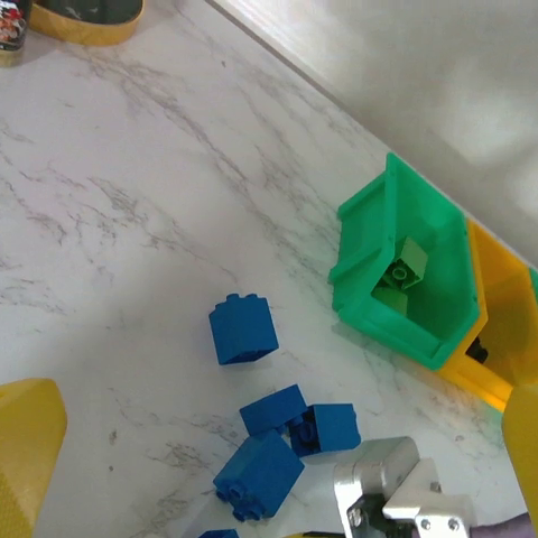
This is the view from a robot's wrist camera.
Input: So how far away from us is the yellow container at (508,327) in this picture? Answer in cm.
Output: 50.2 cm.
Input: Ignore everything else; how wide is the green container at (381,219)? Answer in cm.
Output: 17.4 cm.
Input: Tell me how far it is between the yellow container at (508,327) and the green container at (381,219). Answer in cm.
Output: 23.4 cm.
